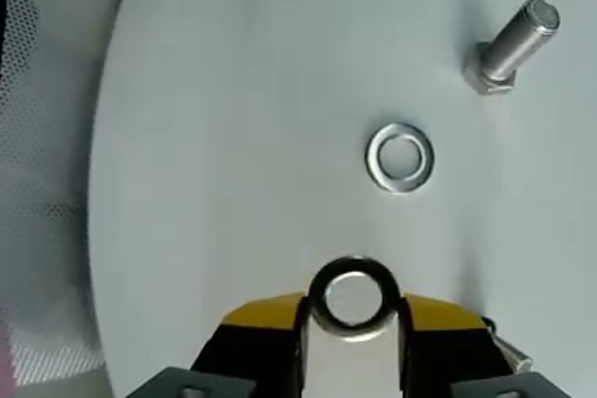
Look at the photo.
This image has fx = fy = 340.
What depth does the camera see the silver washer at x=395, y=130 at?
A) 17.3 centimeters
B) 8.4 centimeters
A) 17.3 centimeters
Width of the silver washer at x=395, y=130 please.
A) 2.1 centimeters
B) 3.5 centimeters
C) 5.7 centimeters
B) 3.5 centimeters
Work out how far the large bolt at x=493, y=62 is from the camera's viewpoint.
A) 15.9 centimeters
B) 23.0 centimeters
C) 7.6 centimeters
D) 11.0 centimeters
A) 15.9 centimeters
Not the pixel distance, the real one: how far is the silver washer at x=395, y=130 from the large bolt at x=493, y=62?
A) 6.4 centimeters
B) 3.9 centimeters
A) 6.4 centimeters
